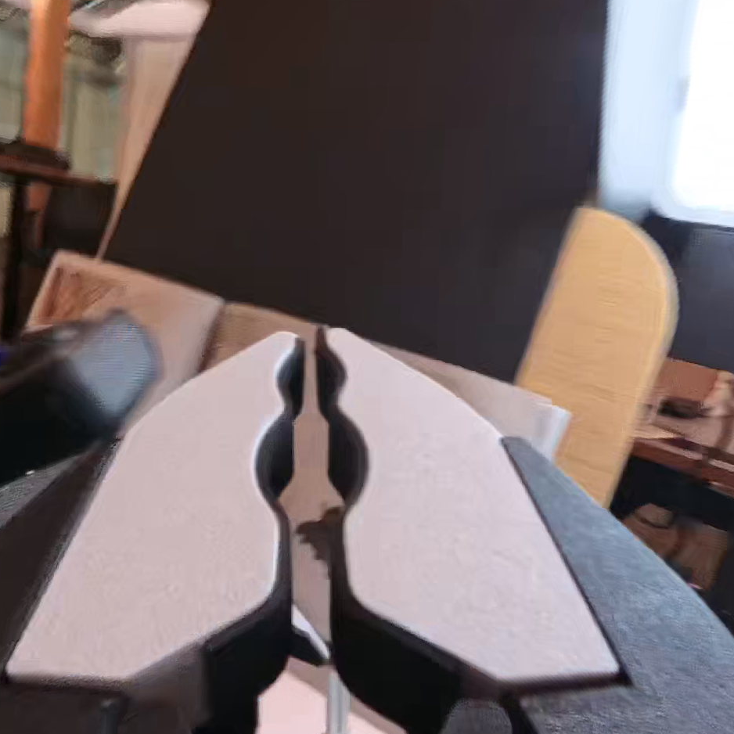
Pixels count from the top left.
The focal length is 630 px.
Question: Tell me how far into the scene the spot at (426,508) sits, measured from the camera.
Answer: approximately 84 mm

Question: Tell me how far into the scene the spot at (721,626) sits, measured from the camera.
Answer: approximately 72 mm

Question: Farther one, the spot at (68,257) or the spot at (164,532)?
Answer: the spot at (68,257)

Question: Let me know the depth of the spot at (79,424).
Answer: approximately 141 mm

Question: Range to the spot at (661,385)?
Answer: approximately 1631 mm

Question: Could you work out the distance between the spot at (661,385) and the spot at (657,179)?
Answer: approximately 1407 mm

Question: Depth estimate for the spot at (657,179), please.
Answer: approximately 351 mm

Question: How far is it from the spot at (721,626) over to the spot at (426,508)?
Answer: approximately 34 mm

